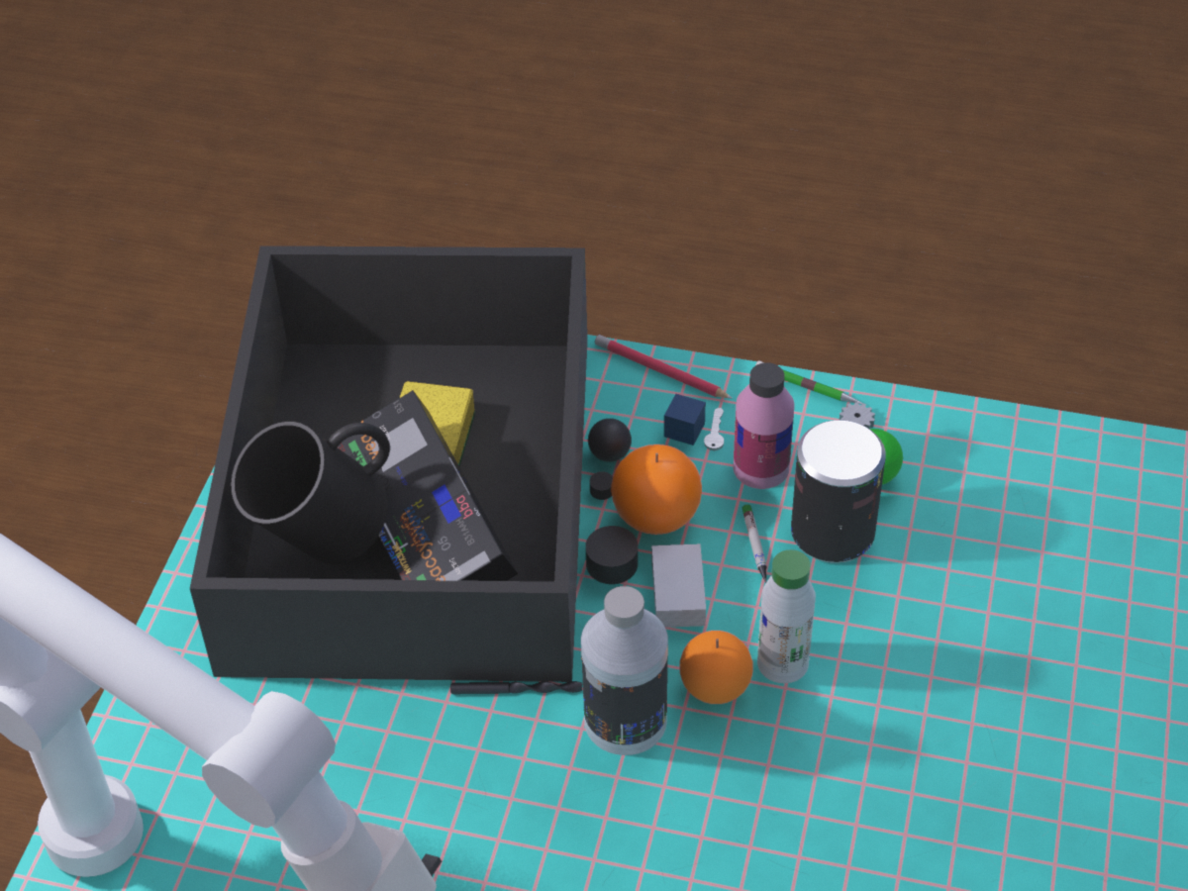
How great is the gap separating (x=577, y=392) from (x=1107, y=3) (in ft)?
6.51

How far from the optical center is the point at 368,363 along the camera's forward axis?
1923mm

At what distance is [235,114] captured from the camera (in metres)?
3.22

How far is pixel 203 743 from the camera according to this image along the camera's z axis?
4.129 feet

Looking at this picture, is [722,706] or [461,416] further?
[461,416]

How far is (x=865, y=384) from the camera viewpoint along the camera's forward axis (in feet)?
6.22

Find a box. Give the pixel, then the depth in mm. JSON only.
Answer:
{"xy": [429, 501], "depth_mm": 1708}

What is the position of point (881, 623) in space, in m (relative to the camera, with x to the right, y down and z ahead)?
(0.244, 0.151, 1.710)

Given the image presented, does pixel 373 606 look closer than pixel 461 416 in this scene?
Yes

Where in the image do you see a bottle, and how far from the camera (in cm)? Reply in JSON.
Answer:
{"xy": [763, 429], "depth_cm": 175.4}

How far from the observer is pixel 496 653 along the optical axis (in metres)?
1.65

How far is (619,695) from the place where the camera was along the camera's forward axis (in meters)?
1.56

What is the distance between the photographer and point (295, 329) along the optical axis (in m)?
1.93

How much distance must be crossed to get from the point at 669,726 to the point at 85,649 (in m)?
0.54

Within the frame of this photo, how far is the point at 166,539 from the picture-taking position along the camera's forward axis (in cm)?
263.6

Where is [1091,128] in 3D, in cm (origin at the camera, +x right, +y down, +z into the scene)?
(77.8, -49.6, 315.8)

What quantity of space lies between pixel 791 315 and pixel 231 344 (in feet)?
2.63

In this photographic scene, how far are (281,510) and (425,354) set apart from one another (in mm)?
273

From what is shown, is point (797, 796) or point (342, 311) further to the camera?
point (342, 311)
